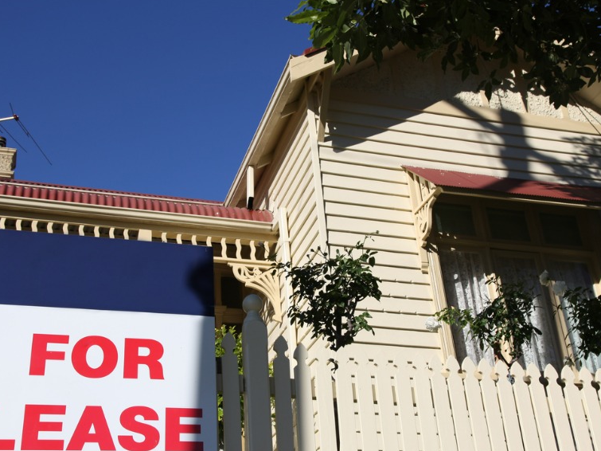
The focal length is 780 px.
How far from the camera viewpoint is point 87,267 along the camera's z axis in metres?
4.15

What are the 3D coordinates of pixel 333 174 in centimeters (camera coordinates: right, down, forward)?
(40, -64, 970)

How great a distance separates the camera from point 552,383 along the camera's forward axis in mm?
4919

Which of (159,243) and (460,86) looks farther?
(460,86)

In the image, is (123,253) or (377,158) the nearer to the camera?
(123,253)

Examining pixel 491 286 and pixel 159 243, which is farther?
pixel 491 286

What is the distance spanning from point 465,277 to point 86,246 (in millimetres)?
6373

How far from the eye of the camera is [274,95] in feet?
33.9

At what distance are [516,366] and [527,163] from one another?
6425mm

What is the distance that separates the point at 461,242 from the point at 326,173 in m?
1.89

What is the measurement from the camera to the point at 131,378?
157 inches

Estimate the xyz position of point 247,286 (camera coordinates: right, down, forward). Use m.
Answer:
(-0.71, 0.81, 10.45)

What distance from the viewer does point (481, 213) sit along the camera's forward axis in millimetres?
10082

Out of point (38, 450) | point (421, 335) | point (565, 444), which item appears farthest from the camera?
point (421, 335)

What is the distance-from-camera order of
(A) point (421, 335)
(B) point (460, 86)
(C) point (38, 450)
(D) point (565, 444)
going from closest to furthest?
(C) point (38, 450) < (D) point (565, 444) < (A) point (421, 335) < (B) point (460, 86)

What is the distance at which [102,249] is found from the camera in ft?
13.8

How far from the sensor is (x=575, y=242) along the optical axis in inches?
409

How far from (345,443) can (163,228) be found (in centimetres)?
678

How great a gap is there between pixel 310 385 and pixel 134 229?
6.55 meters

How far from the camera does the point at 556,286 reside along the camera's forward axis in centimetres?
843

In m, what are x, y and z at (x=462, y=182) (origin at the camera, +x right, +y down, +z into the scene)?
(1.96, -0.53, 9.54)

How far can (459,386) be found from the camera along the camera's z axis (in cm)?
469

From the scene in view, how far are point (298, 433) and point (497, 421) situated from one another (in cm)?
127
